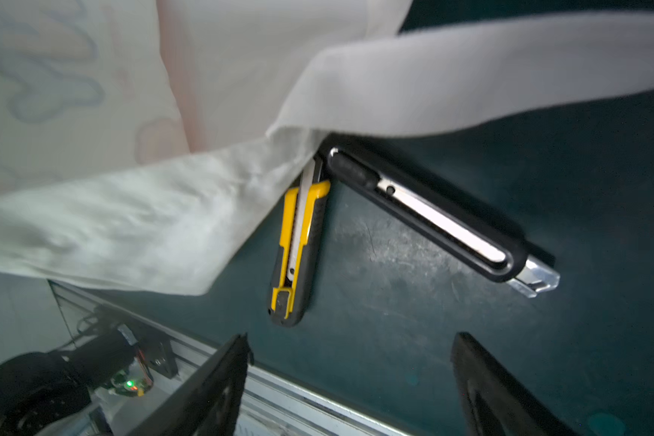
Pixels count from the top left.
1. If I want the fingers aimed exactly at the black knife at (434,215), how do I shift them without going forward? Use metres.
right: 0.050 and up: 0.017
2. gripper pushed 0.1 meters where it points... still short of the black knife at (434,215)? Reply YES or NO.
NO
